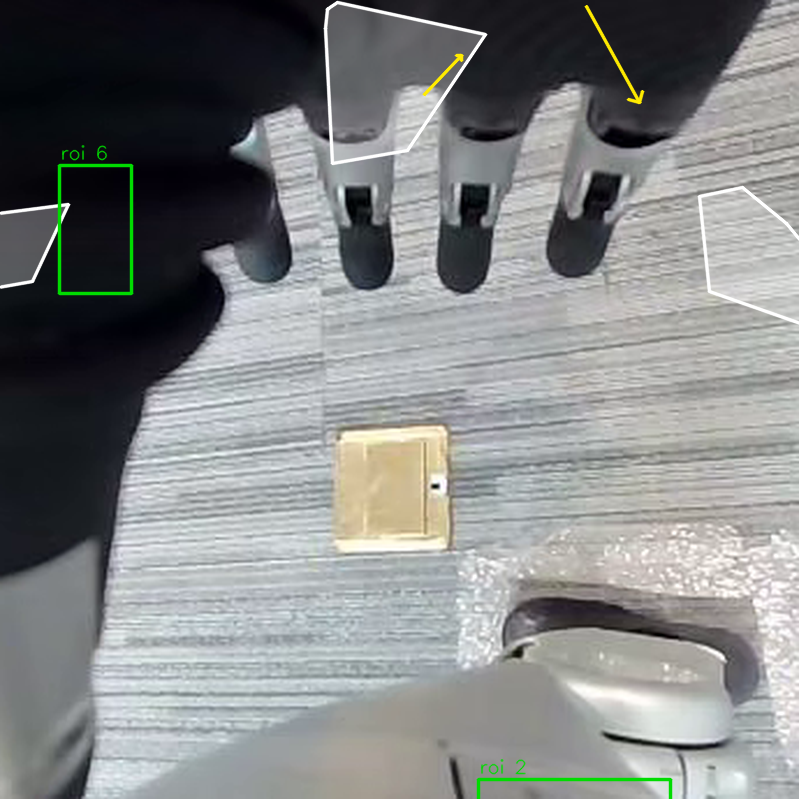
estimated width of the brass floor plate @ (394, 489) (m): 0.110
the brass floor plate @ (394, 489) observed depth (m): 0.646
